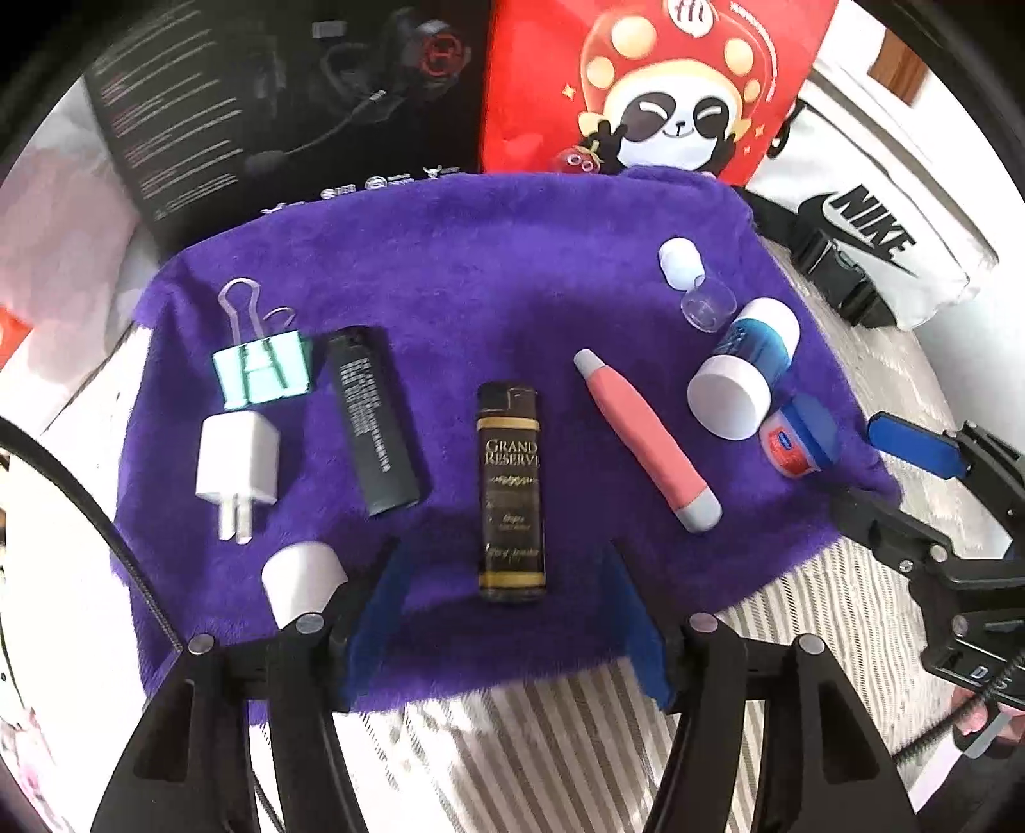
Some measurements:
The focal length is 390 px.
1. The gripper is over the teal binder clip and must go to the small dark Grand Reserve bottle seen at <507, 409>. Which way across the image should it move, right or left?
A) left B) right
B) right
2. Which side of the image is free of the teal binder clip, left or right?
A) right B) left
A) right
